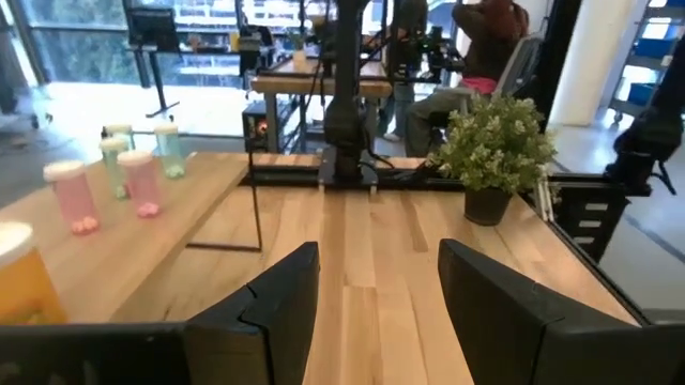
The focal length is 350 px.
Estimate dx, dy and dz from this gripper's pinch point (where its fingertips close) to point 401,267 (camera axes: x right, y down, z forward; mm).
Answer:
(72, 86, 398)

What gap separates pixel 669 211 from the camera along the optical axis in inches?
99.97

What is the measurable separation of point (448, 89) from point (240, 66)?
2531 millimetres

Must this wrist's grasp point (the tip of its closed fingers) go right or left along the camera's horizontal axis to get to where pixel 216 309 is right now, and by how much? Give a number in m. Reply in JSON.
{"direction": "left", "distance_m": 0.034}

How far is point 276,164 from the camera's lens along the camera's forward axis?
83.8cm

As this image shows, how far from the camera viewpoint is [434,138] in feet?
7.39

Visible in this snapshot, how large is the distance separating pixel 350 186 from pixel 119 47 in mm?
4651

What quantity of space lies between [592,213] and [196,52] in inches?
159.42

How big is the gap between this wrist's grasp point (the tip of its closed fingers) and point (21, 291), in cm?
20.4

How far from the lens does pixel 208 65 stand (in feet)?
13.07

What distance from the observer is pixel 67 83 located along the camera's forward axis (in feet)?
14.05

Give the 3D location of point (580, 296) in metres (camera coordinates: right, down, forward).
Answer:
(0.315, 0.135, 0.460)

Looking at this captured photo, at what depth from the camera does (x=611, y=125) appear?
4254mm

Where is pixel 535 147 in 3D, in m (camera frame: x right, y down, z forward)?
(0.281, -0.072, 0.510)

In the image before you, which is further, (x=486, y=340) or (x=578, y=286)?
(x=578, y=286)

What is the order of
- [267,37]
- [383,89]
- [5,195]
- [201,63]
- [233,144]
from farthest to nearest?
[201,63]
[267,37]
[233,144]
[5,195]
[383,89]

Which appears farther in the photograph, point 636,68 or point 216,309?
point 636,68

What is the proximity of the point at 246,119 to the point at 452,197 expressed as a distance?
7.244ft

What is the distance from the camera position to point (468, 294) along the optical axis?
0.09m

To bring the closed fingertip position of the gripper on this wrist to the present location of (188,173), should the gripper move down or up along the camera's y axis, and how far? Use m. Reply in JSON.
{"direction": "up", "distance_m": 0.046}

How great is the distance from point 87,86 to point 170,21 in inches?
64.30

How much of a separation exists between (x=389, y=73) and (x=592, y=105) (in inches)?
132.65

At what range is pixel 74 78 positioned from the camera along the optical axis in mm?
4249

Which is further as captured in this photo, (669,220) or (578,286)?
(669,220)

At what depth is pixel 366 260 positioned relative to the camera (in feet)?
1.71

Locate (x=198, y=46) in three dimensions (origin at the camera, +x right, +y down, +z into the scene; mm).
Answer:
(-1618, -1639, 3773)

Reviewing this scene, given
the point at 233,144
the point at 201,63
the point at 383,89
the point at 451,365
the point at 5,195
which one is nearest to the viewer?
the point at 451,365
